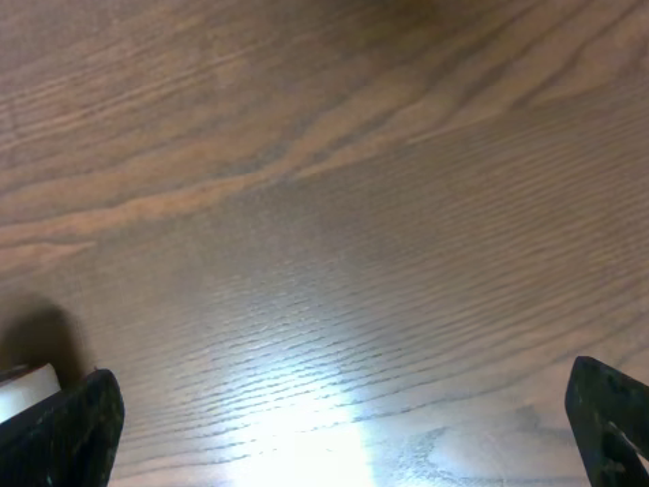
- Range to pixel (304, 94)? Answer in a sentence.
- Looking through the camera, pixel (304, 94) is about 27.9 cm away.
- From the camera, how far is pixel (4, 293)? Answer in a sentence.
- The distance between the lens and pixel (4, 293) is 30.8 cm.
- What's the range from the camera to pixel (558, 307)? Answer in a sentence.
- Measured from the camera, pixel (558, 307) is 27.1 cm away.
- Checking: how far is pixel (108, 322) from my camera right now? Answer in a sentence.
- The distance between the camera and pixel (108, 322) comes out to 30.2 cm.
- Let me know whether pixel (505, 29) is farther from the camera than 20 cm. True or false?
- true
- Estimate how far pixel (108, 322) lies from pixel (505, 29) in the physical scene. Answer in a sentence.
- Pixel (505, 29) and pixel (108, 322) are 31.7 cm apart.
